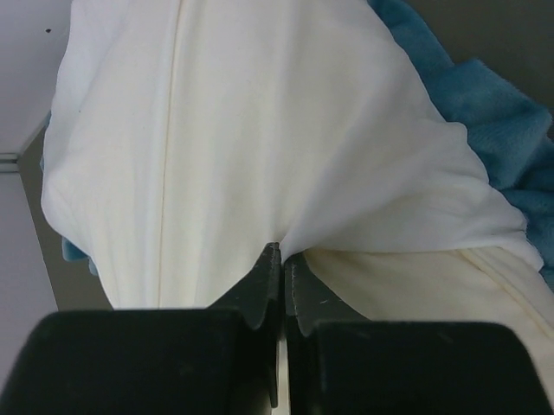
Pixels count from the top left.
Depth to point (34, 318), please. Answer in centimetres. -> 56.3 cm
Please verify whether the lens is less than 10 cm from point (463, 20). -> no
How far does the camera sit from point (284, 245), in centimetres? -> 13.6 cm
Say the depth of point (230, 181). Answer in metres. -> 0.188 m
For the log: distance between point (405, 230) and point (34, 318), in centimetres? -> 65.4 cm
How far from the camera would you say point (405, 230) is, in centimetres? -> 14.4 cm
